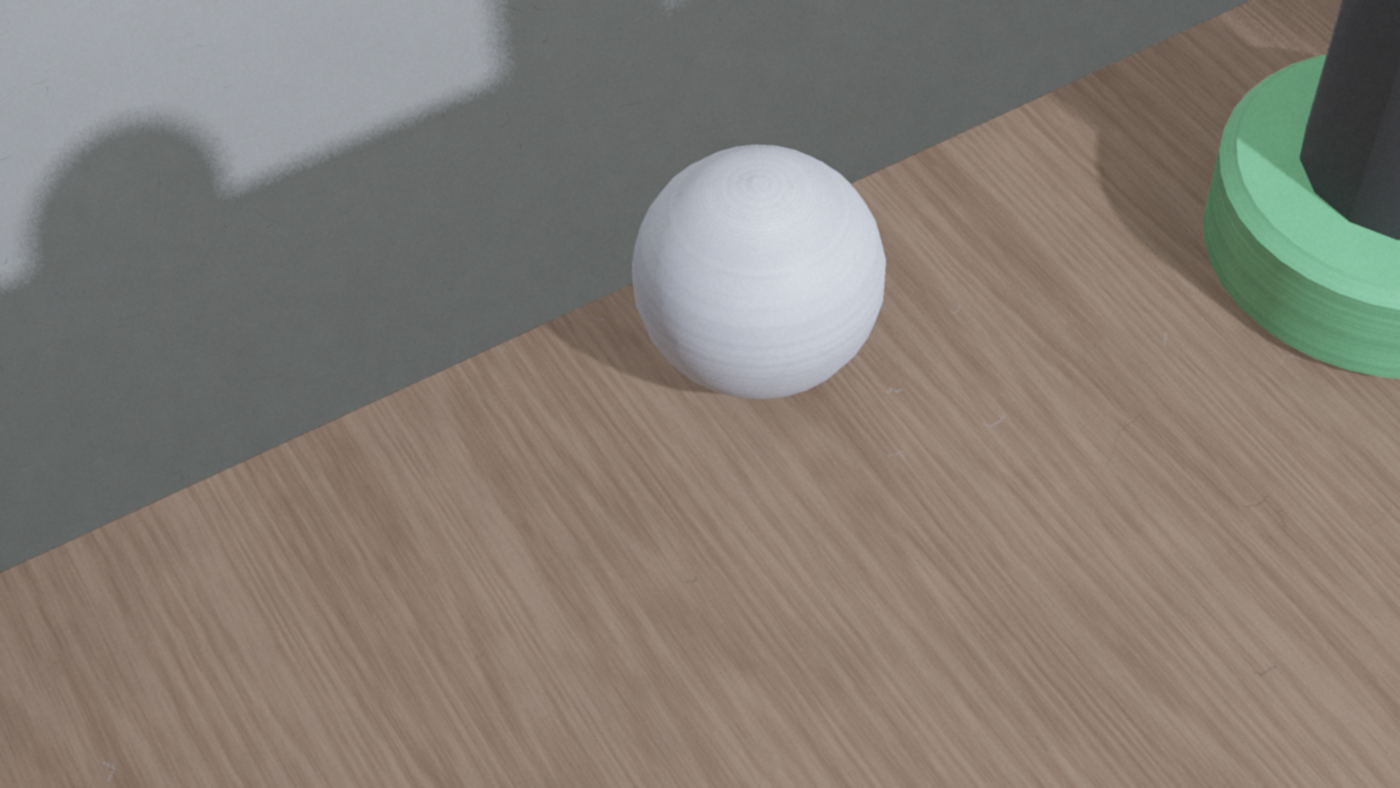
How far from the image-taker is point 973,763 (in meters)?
0.50

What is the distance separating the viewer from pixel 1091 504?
551 mm

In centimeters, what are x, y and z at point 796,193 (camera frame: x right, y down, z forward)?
(2.4, -5.0, 53.2)

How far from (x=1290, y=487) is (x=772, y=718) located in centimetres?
15.2

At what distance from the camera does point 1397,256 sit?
55.7 centimetres

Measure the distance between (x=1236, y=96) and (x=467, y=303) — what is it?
54.1 cm

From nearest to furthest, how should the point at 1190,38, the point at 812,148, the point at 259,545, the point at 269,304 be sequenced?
the point at 259,545
the point at 1190,38
the point at 269,304
the point at 812,148

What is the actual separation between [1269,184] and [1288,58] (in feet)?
0.32

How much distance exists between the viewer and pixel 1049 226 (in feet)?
2.01

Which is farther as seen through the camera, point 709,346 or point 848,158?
point 848,158

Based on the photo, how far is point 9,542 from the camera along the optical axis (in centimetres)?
104.2

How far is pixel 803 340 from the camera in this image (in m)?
0.53

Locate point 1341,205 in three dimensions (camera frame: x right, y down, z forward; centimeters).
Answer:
(17.1, -5.0, 56.4)

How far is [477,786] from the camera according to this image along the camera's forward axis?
19.79 inches

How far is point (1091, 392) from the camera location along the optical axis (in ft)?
1.88

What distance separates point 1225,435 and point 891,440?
3.50 inches

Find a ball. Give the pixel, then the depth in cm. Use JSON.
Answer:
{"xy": [758, 272], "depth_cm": 52.5}

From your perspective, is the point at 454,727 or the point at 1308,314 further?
the point at 1308,314
